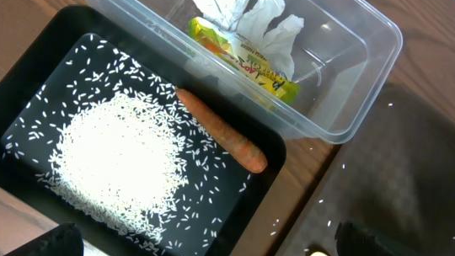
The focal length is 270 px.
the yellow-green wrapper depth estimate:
27.0 cm.
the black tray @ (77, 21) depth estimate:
28.6 cm.
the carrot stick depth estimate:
29.0 cm.
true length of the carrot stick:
12.8 cm.
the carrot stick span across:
2.2 cm.
